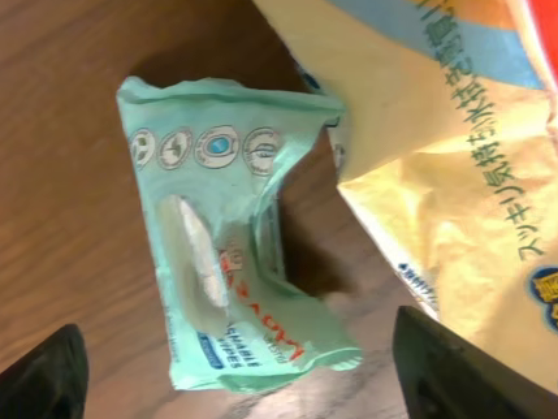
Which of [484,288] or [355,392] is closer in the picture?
[484,288]

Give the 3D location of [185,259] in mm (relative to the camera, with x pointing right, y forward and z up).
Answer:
(-29, 127, -15)

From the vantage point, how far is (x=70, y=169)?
16.7cm

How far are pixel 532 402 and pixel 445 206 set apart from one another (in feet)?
0.21

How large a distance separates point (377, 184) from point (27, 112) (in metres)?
0.14

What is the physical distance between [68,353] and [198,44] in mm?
114

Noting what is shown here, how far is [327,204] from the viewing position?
0.16 metres

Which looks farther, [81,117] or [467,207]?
[81,117]

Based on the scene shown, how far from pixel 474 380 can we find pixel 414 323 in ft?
0.07

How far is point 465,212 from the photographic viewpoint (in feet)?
0.39

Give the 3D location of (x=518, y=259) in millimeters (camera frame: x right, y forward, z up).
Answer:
(63, 119, -13)

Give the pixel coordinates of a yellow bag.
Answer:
(492, 134)

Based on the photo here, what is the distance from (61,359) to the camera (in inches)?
3.21

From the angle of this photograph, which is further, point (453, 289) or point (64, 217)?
point (64, 217)

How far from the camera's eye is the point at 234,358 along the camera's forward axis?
0.438 ft

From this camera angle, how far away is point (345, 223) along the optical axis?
0.529 ft

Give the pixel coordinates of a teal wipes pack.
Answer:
(225,277)

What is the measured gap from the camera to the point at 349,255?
0.539 ft

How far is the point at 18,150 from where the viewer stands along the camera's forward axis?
168 mm
